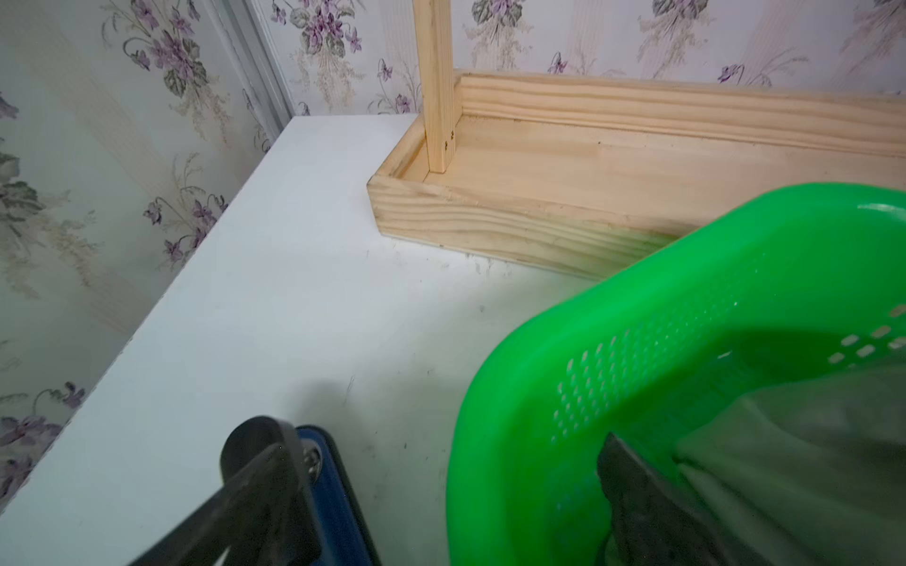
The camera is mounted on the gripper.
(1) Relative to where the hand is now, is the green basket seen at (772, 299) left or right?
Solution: right
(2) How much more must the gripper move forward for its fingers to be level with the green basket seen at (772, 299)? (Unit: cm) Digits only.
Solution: 9.7
